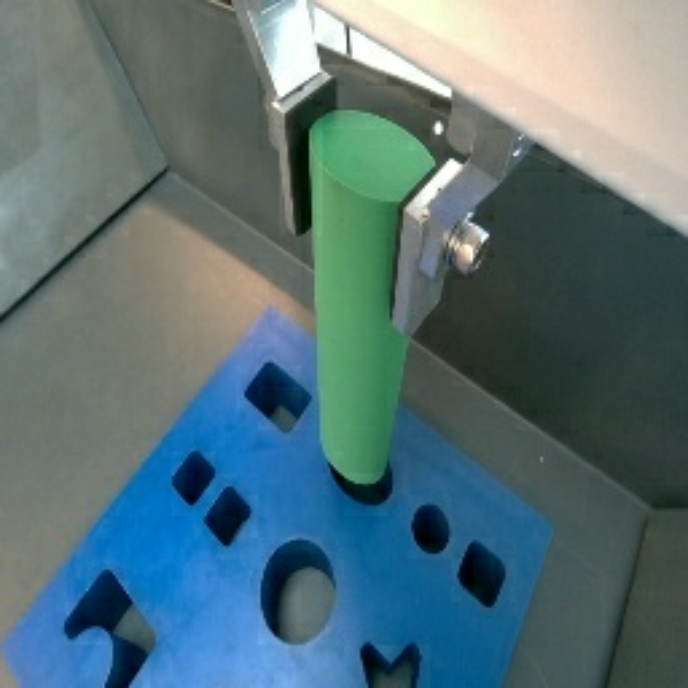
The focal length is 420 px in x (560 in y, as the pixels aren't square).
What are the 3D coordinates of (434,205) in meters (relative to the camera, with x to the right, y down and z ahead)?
(0.025, -0.027, 0.107)

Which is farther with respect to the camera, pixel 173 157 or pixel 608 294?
pixel 173 157

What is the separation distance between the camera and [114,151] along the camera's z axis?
0.470 meters

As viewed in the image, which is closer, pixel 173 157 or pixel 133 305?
pixel 133 305

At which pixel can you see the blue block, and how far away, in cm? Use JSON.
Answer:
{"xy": [189, 579], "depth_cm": 24.5}

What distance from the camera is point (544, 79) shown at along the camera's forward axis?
0.066 meters

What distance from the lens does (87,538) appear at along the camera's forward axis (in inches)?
10.19

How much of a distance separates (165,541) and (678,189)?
10.67 inches

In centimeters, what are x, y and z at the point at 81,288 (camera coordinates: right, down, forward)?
(-25.7, -4.2, 42.1)

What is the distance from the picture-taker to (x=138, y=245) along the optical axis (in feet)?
1.461

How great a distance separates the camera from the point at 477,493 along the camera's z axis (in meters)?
0.259

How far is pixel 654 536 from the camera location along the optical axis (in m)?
0.279

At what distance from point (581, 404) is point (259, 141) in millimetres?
310

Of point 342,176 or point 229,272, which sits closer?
point 342,176

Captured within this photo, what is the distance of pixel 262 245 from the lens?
0.437 meters

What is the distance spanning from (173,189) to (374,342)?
41.4 centimetres

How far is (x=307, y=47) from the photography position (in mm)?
125

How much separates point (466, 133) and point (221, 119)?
13.86 inches
